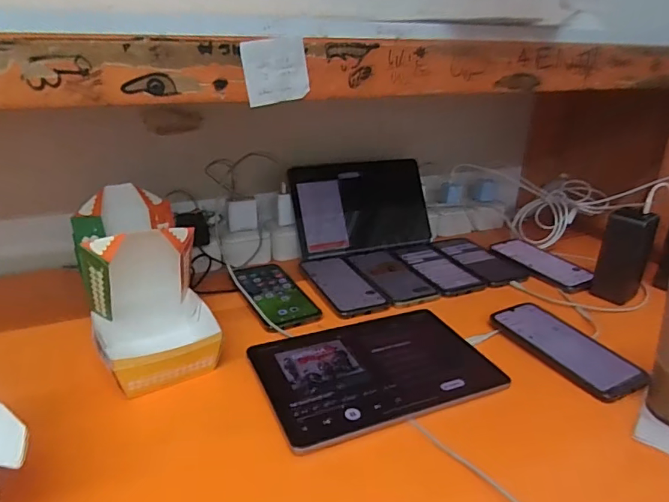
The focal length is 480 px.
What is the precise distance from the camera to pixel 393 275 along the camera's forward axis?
73.8 cm

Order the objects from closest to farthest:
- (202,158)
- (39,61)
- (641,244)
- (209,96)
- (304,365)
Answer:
(39,61) → (209,96) → (304,365) → (641,244) → (202,158)

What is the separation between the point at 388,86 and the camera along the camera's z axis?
49.8 cm

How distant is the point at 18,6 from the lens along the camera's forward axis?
633mm

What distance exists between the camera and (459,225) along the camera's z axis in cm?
89.5

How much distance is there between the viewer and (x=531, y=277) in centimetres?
74.7

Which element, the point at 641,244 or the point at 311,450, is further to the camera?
the point at 641,244

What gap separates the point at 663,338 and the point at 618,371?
2.99 inches

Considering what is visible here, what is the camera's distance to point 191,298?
1.862ft

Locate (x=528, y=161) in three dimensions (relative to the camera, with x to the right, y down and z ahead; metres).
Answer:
(0.428, -0.198, 1.058)

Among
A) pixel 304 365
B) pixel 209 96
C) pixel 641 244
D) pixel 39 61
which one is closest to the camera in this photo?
pixel 39 61

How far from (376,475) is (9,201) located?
0.96 metres

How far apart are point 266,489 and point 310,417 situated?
0.07 m

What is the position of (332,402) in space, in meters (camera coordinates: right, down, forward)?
(-0.002, 0.150, 0.475)

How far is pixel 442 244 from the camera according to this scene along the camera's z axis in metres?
0.84

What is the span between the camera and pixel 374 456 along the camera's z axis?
425 millimetres

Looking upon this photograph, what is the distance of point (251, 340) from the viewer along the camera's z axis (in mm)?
565

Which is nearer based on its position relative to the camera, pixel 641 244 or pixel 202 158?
pixel 641 244

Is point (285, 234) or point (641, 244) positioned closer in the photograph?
point (641, 244)

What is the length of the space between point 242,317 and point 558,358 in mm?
375

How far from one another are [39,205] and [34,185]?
0.136 ft

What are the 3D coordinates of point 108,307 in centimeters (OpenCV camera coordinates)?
(-23.2, 5.8, 49.4)

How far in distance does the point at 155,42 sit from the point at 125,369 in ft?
1.00
